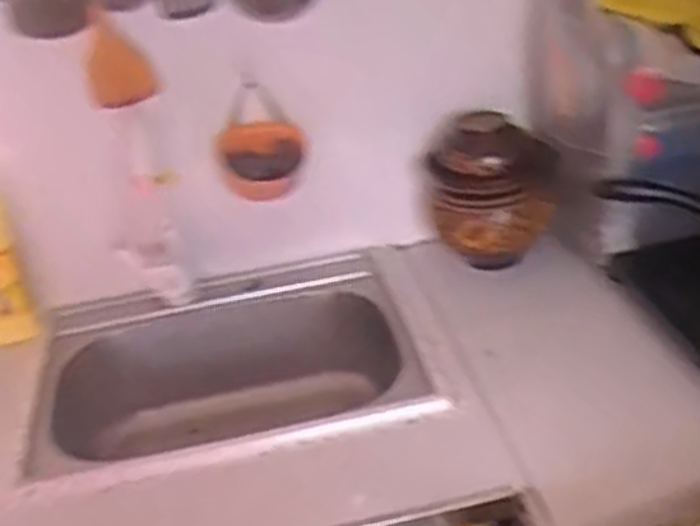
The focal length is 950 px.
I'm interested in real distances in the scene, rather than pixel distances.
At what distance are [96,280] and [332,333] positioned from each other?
0.365 m

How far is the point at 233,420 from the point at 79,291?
33.2 cm

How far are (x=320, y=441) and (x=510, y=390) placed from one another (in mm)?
232

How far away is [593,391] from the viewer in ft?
3.674

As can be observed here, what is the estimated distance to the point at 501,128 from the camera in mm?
1296

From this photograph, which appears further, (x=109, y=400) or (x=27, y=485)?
(x=109, y=400)

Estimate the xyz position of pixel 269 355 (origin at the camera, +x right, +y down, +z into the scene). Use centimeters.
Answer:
(-12.4, 14.2, 146.0)

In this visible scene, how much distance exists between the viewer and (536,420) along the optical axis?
1086mm

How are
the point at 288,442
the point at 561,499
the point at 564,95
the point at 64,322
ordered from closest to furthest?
the point at 561,499, the point at 288,442, the point at 564,95, the point at 64,322

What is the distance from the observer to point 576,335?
47.09 inches

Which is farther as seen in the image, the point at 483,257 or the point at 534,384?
the point at 483,257

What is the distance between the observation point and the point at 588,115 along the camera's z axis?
120.6cm

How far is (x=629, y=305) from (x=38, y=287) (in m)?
0.808

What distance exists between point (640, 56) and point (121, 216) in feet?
2.280

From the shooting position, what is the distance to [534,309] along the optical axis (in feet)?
4.114

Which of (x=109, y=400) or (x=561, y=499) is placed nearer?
(x=561, y=499)

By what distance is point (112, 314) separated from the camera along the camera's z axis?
53.44 inches

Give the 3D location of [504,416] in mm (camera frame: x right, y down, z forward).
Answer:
(179, 178, 1093)

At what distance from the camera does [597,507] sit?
98.6 cm

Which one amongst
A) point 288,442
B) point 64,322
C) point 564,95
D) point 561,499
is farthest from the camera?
point 64,322

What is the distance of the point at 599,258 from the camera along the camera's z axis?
51.06 inches

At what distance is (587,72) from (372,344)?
54.1cm

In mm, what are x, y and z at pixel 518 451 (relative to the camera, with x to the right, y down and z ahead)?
(190, 212, 1061)
